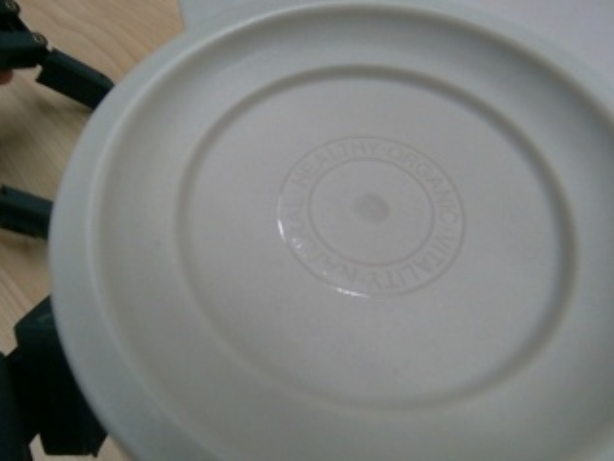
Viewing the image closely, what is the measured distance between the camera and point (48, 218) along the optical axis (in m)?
0.191

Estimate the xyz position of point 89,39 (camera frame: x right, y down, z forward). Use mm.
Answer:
(-164, -144, 311)

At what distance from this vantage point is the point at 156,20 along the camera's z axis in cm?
32.3

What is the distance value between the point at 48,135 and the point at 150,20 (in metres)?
0.130

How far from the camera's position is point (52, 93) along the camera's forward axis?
27.8 centimetres

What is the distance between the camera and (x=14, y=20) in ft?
0.751

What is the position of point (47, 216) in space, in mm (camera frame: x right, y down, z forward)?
(-121, -7, 191)

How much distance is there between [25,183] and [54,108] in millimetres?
62

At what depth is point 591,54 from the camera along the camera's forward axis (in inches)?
7.58

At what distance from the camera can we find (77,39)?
12.24 inches

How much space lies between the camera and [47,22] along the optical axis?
1.061ft

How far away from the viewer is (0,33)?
21.4 cm

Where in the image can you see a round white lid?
[377,231]

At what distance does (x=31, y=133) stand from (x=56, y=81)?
0.128 feet
